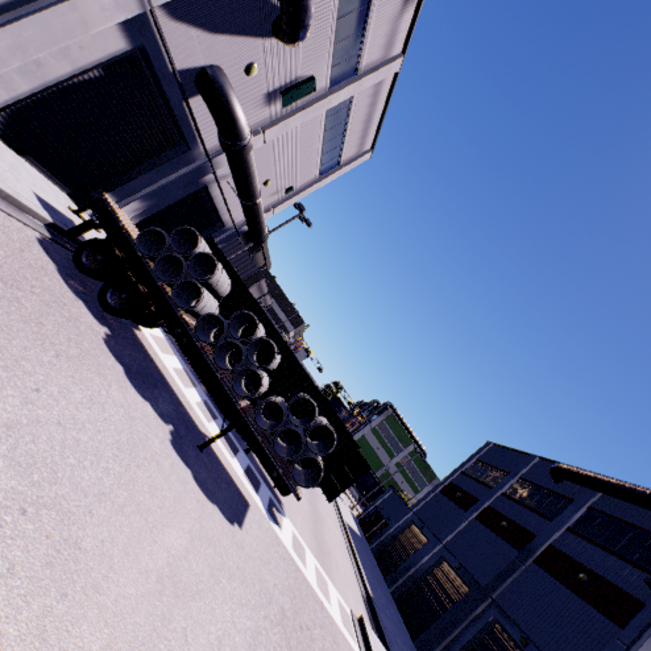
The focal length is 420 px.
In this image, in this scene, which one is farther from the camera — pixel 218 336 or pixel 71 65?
pixel 218 336

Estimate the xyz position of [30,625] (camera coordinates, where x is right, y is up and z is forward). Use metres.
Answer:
(-2.52, -2.58, 4.01)

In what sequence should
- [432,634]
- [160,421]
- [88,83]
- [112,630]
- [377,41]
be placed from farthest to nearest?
[432,634]
[377,41]
[88,83]
[160,421]
[112,630]

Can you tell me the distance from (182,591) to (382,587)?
85.0 ft

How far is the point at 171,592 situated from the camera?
248 inches

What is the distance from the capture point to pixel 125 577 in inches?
220

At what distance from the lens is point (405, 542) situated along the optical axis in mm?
36091

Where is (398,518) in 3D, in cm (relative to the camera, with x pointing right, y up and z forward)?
(693, -1773, 3952)

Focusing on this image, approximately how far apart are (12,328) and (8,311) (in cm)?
41

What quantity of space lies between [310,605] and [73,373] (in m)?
8.89

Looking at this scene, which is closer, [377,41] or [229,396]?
[229,396]

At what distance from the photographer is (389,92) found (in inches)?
825

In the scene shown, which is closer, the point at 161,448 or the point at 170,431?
the point at 161,448

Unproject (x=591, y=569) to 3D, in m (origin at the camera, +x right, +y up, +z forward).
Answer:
(13.14, -12.00, 20.42)

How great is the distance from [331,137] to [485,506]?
2820 cm

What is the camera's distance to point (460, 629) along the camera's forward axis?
905 inches

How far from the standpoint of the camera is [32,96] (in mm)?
10674

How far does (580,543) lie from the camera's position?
878 inches

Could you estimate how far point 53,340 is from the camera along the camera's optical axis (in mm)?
7838

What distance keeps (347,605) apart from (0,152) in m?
18.0

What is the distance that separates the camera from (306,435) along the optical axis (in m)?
11.5

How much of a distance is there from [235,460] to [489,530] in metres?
22.4

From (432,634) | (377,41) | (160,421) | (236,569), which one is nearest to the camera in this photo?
(236,569)
